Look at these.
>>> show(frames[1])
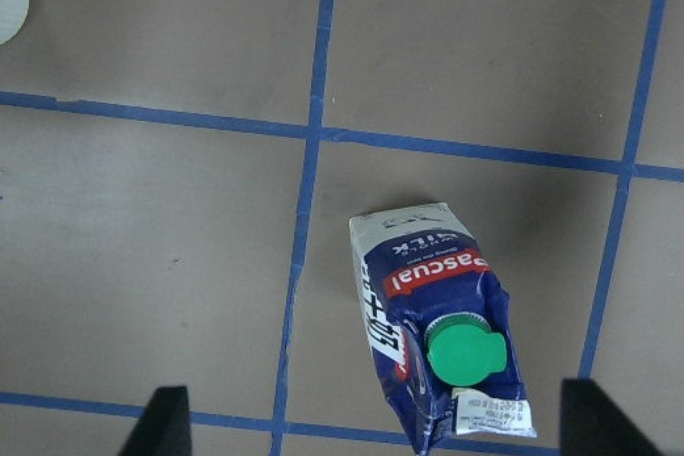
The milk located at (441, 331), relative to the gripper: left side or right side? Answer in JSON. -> {"estimate": "right"}
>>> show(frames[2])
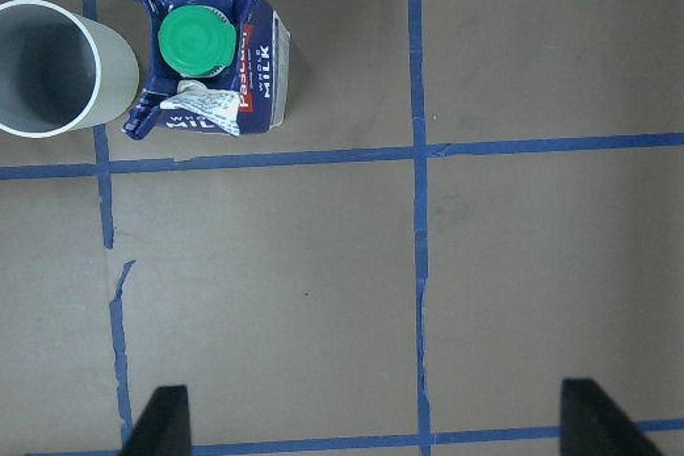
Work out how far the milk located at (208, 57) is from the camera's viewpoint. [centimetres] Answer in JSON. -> {"estimate_cm": 27.1}
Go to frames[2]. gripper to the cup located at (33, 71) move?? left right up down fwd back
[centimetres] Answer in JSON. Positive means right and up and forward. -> {"right_cm": -22.8, "up_cm": 10.7, "forward_cm": 29.7}
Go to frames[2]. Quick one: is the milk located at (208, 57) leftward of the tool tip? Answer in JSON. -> {"estimate": true}
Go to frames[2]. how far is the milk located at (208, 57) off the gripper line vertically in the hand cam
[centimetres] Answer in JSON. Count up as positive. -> {"up_cm": 10.0}
